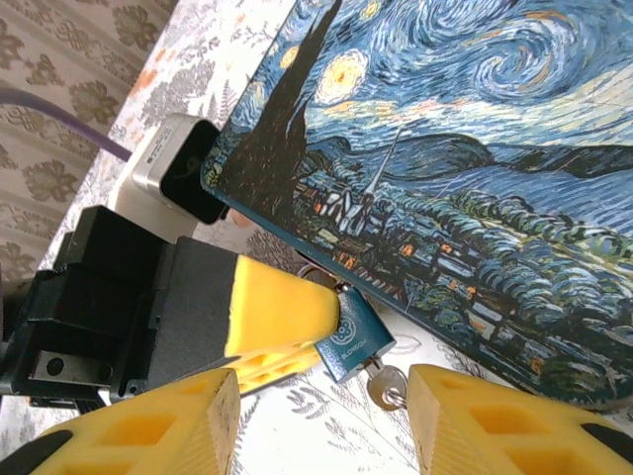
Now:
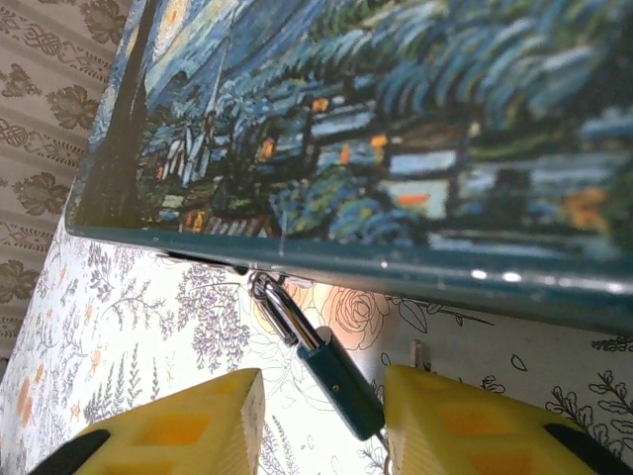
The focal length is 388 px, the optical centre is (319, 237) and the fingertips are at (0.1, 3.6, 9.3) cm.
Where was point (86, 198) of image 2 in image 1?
[230, 172]
